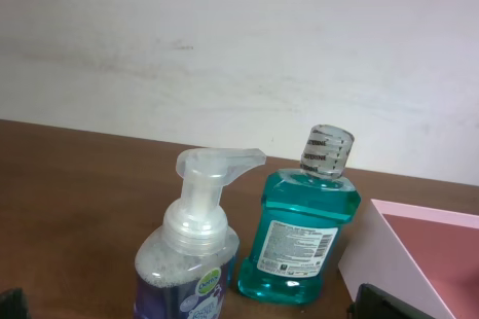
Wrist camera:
Operator: In the camera view, which side of the teal bottle at 295,225, left or right, faces toward the gripper? Return JSON.
Robot: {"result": "left"}
Operator: To push the teal bottle at 295,225 toward the gripper, which side of it should your hand go on, left or right, as seen from the camera? Return JSON.
Robot: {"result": "right"}
